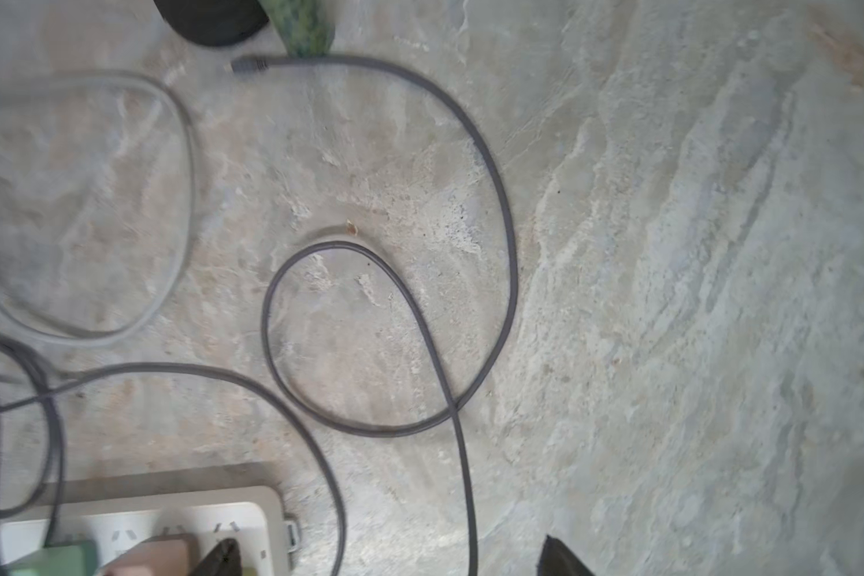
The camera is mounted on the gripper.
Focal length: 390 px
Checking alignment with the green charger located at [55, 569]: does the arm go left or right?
Relative to my fingers, the green charger located at [55, 569] is on my left.
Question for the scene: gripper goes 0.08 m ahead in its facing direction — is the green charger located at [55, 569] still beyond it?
yep
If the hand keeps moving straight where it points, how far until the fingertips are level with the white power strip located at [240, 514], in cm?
For the fingertips to be even with the white power strip located at [240, 514], the arm must advance 13.0 cm.
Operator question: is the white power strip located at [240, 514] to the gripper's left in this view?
yep
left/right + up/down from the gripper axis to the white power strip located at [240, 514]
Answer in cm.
In the tool frame, pointing the fingers straight at the white power strip located at [240, 514] calls for a shift of 10.2 cm to the left and 14.1 cm down.
